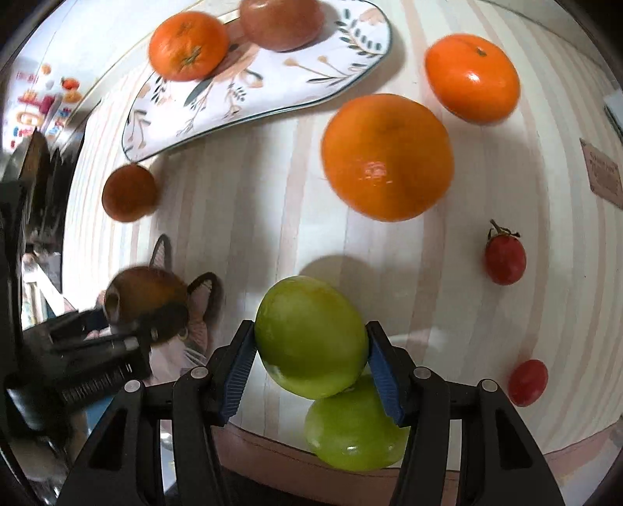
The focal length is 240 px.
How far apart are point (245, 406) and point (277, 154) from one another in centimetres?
18.7

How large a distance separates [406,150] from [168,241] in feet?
0.628

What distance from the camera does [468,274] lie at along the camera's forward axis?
115 millimetres

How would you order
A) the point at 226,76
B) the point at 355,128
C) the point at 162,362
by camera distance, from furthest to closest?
the point at 162,362 > the point at 226,76 > the point at 355,128

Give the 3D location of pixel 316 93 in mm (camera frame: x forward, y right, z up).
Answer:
(125, 4, 109)

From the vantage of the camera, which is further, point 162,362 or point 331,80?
point 162,362

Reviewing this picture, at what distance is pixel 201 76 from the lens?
156 millimetres

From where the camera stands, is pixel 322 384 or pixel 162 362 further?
pixel 162 362

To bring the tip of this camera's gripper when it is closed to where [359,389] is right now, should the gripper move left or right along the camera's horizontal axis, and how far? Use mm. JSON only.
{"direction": "right", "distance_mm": 23}

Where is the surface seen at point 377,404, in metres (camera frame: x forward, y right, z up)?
(0.093, 0.031, -0.064)

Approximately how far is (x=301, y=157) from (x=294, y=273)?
2.92 inches

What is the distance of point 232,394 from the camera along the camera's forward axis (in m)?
0.072

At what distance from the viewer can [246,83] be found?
152mm

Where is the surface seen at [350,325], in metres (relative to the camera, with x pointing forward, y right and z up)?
(0.098, 0.017, -0.026)

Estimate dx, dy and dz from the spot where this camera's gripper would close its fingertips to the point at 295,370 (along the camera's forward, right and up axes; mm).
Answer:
(-36, -7, -8)

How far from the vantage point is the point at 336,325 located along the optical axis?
3.73 inches

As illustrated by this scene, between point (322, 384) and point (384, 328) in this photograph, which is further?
point (384, 328)

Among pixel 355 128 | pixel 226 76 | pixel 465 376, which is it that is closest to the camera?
pixel 355 128

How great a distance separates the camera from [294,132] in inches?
5.77

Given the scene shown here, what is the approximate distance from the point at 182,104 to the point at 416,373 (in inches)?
10.84

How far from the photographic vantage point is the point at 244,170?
158mm

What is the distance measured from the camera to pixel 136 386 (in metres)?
0.060

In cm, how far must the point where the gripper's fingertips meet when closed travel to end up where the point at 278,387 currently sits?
5.8

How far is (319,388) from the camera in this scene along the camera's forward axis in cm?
9.5

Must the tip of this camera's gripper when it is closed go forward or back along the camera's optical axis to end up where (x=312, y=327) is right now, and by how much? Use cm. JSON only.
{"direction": "back", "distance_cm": 3.6}

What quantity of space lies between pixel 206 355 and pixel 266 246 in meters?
0.102
